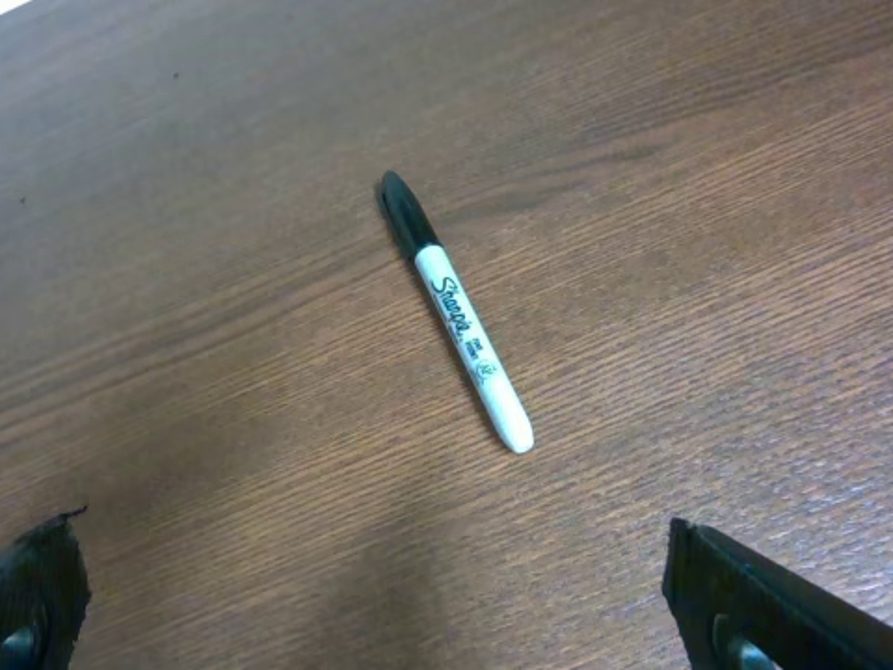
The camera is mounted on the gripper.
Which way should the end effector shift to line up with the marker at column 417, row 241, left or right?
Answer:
right
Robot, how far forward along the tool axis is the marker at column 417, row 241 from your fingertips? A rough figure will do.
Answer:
16 cm
